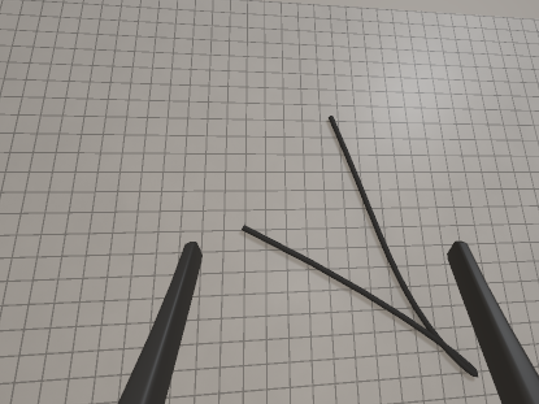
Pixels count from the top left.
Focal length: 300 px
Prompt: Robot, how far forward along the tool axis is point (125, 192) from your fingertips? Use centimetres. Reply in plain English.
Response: Moving straight along its axis, the tool tip reaches the level of point (125, 192) after 16.0 cm.

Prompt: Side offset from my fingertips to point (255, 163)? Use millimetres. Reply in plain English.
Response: Seen from the wrist camera, point (255, 163) is offset from the fingertips by 67 mm to the left.

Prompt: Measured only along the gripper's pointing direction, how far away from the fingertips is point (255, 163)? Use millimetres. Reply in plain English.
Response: In the gripper's forward direction, the gap from the tips to point (255, 163) measures 200 mm.

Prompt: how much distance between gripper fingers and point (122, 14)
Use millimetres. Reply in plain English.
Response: Point (122, 14) sits 431 mm from the gripper's fingertips.

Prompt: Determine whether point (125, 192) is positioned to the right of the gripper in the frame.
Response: no

